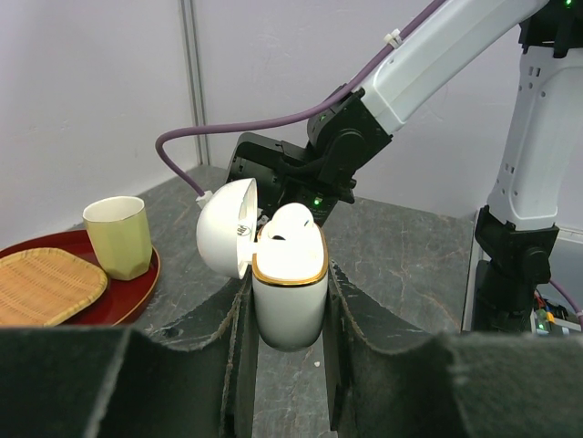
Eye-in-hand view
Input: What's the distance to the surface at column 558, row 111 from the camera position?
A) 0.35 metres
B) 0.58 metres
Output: A) 0.35 metres
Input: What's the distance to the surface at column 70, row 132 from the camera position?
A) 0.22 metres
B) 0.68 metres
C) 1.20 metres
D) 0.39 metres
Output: B) 0.68 metres
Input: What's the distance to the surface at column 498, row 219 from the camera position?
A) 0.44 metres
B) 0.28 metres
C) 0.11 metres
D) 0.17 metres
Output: A) 0.44 metres
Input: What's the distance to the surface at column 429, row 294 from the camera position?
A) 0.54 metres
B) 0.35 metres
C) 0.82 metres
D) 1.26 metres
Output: A) 0.54 metres
